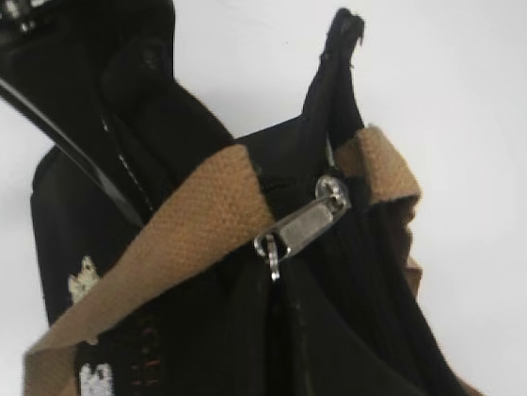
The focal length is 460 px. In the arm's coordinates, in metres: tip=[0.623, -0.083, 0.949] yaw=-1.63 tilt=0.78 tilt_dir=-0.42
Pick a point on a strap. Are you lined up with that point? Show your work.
Strap: at (187, 221)
Going straight down, the gripper lands at: (178, 323)
Gap right in the picture ≈ -0.024 m
Gap up in the picture ≈ 0.020 m
Picture right, in the arm's axes = (cos(yaw), sin(yaw)) = (cos(-1.63), sin(-1.63)) = (-0.059, -0.998)
Picture up, in the arm's axes = (-sin(yaw), cos(yaw)) = (0.998, -0.059)
Move = gap right × picture right + gap up × picture up = -0.024 × (-0.059, -0.998) + 0.020 × (0.998, -0.059) = (0.021, 0.023) m
Goal = tip + move = (0.623, -0.083) + (0.021, 0.023) = (0.644, -0.060) m
Distance to move = √(0.021² + 0.023²) = 0.031 m
Lined up (within 0.02 m)? 0.031 ≥ 0.02, so no
